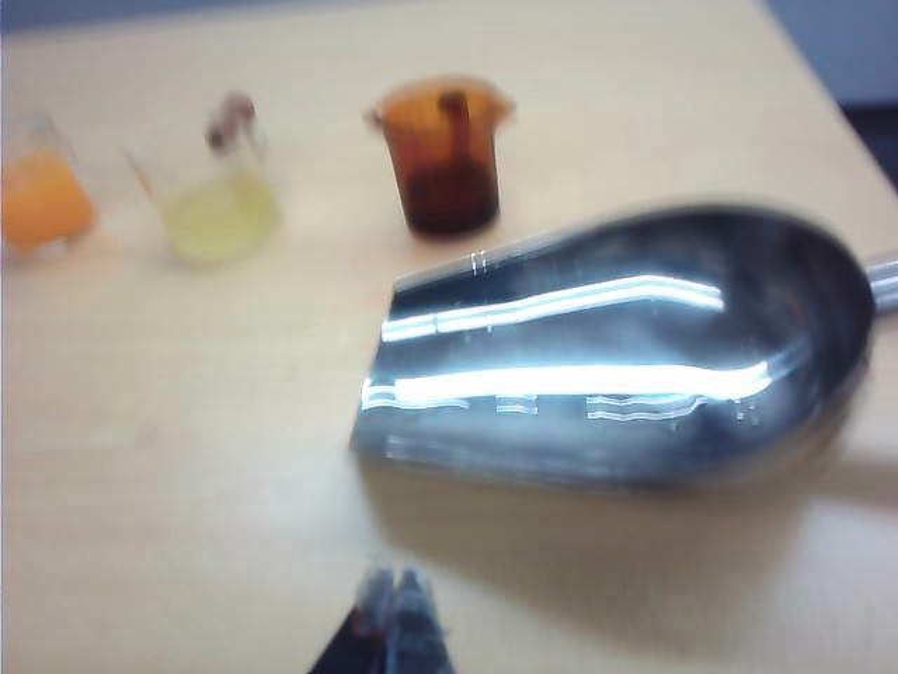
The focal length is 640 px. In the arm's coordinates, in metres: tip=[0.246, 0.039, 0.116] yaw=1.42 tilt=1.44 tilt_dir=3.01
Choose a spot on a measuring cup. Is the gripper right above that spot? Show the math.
Measuring cup: pixel (438, 122)
Spot straight below the gripper: below the image
Error right in the image ≈ -0.010 m
Error up in the image ≈ 0.258 m
Image right, in the arm's axes = (cos(yaw), sin(yaw)) = (cos(1.42), sin(1.42)) = (0.150, 0.989)
Image up, in the arm's axes = (-sin(yaw), cos(yaw)) = (-0.989, 0.150)
Move = error right × image right + error up × image up = -0.010 × (0.150, 0.989) + 0.258 × (-0.989, 0.150) = (-0.257, 0.029) m
New position = tip + move = (0.246, 0.039) + (-0.257, 0.029) = (-0.011, 0.068) m
Length of the move = √((-0.257)² + 0.029²) = 0.259 m
Lined up (within 0.02 m)? 0.259 ≥ 0.02, so no
